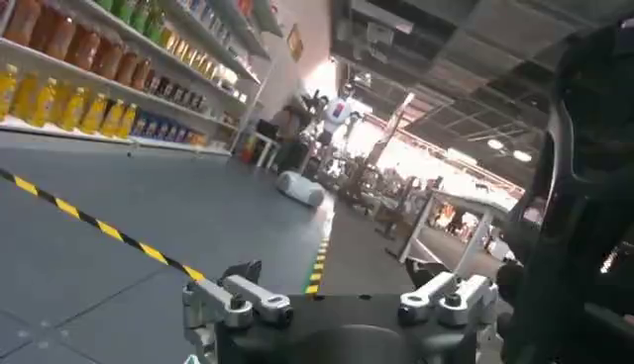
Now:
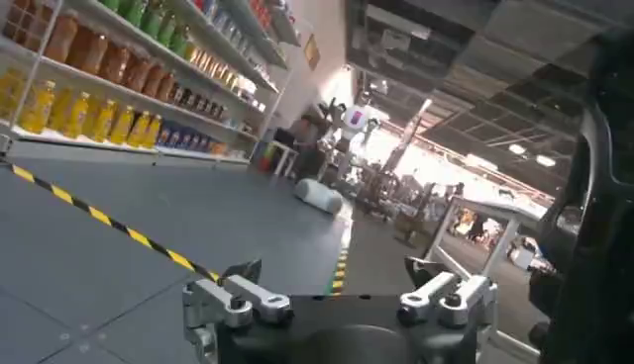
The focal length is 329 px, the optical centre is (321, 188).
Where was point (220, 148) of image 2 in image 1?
[199, 139]
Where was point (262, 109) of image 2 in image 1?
[243, 100]
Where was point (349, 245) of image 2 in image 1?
[329, 238]
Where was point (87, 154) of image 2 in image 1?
[55, 144]
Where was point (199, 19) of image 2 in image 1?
[176, 5]
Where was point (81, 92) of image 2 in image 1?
[48, 78]
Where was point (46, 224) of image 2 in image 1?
[6, 216]
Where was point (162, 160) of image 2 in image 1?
[138, 151]
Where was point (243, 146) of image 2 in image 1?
[223, 138]
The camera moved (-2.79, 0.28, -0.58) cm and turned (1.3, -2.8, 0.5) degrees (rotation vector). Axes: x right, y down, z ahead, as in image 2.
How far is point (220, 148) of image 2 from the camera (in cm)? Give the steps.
In image 1: (199, 139)
Lens distortion: small
Corrected for the turn = (199, 139) rotated by (-1.3, 2.8, -0.5) degrees = (217, 148)
Parallax in x = 217 − 220 = -3 px, too small to triangulate
Depth by eye ≈ 357.5 cm
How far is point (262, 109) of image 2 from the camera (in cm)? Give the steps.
In image 1: (243, 100)
Lens distortion: small
Corrected for the turn = (243, 100) rotated by (-1.3, 2.8, -0.5) degrees = (259, 109)
Parallax in x = 259 − 262 = -3 px, too small to triangulate
Depth by eye ≈ 423.8 cm
